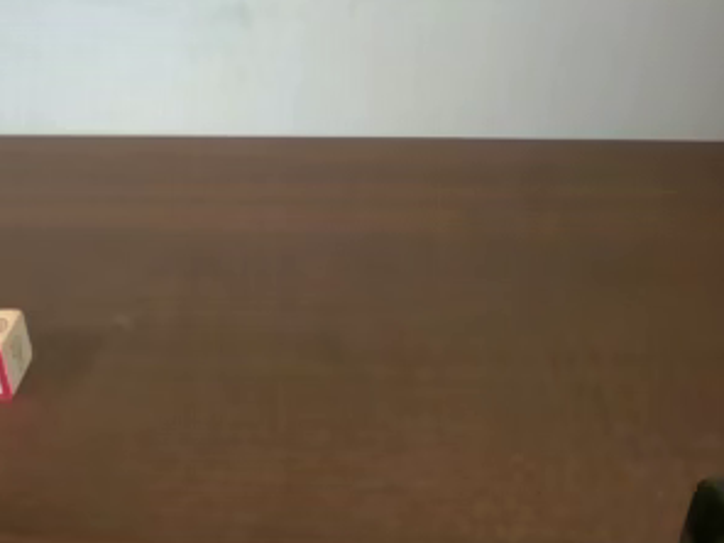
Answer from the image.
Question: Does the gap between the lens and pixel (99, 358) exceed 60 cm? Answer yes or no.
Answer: no

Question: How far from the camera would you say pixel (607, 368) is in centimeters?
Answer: 39.6

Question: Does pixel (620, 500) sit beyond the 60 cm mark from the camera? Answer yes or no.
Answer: no

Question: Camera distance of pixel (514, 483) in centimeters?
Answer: 33.3

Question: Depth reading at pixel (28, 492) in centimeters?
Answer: 31.7

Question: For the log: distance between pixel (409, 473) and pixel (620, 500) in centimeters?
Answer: 8.3

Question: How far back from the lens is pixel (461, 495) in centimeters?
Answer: 32.5

